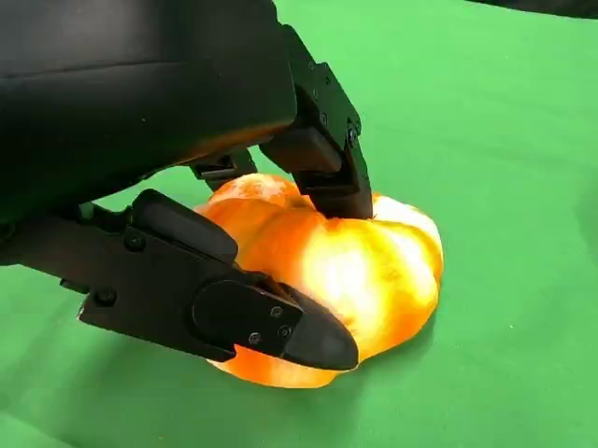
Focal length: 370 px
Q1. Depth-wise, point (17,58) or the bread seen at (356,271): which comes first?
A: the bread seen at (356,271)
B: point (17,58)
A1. B: point (17,58)

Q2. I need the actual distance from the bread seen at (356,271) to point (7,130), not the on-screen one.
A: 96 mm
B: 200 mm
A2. A: 96 mm

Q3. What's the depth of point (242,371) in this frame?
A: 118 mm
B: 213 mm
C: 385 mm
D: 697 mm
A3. A: 118 mm

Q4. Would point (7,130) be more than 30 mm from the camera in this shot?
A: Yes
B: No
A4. A: Yes

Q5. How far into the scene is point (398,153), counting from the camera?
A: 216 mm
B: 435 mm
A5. A: 216 mm

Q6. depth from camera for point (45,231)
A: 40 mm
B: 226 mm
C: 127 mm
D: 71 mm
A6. D: 71 mm

